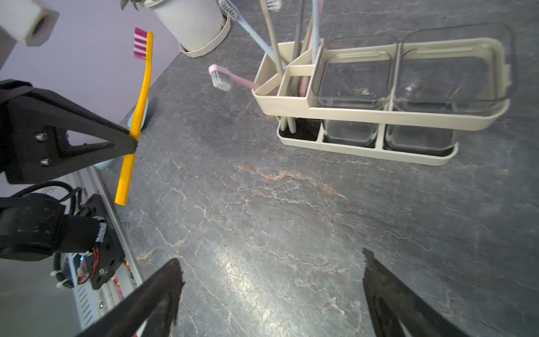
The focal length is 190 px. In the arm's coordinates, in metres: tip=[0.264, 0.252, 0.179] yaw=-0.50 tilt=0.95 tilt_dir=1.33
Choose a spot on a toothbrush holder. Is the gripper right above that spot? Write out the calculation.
Toothbrush holder: at (350, 114)
Going straight down, the gripper lands at: (317, 265)
Error right in the image ≈ 0.059 m
Error up in the image ≈ 0.134 m
Image right, in the arm's axes = (cos(yaw), sin(yaw)) = (cos(-0.50), sin(-0.50)) = (0.878, -0.479)
Image up, in the arm's axes = (-sin(yaw), cos(yaw)) = (0.479, 0.878)
Move = error right · image right + error up · image up = 0.059 · (0.878, -0.479) + 0.134 · (0.479, 0.878) = (0.116, 0.089) m
Goal = tip + move = (0.264, 0.252) + (0.116, 0.089) = (0.380, 0.341) m
Distance to move = √(0.116² + 0.089²) = 0.146 m
Lined up (within 0.02 m)? 0.146 ≥ 0.02, so no
